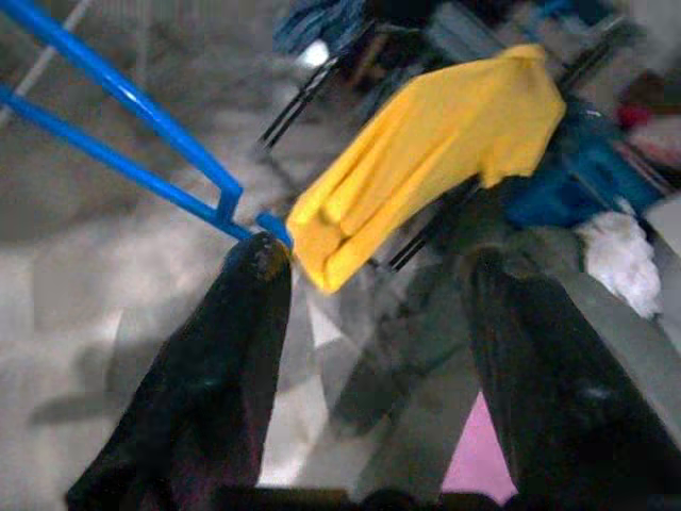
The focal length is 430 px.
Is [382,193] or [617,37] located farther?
[617,37]

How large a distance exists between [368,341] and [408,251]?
30.9 cm

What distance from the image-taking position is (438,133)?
73.2cm

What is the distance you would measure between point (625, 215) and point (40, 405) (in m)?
1.086

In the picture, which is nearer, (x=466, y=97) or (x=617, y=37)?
(x=466, y=97)

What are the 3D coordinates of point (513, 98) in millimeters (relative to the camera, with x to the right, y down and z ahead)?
(294, -258, 731)

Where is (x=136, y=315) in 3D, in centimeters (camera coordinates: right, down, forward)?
(-41.1, 13.2, 87.5)

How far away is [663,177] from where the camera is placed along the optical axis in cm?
93.1

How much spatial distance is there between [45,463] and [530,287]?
816 millimetres

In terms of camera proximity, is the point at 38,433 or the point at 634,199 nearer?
the point at 38,433

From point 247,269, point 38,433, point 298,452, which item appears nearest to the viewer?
point 247,269

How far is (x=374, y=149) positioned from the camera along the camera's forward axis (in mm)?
721

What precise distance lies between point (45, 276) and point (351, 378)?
685 mm

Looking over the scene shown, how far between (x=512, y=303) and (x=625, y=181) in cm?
100.6

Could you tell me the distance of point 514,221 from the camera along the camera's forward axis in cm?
102.2

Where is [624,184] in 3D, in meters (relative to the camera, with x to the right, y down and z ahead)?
(0.592, -0.137, 0.896)

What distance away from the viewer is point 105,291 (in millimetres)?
875

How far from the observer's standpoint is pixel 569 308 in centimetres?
7.2

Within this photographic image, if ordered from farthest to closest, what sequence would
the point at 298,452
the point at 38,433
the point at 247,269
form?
the point at 298,452, the point at 38,433, the point at 247,269

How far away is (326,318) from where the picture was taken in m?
1.133

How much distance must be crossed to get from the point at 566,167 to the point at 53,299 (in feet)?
3.500

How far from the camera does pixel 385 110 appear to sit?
68.9cm

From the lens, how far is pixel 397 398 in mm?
1075
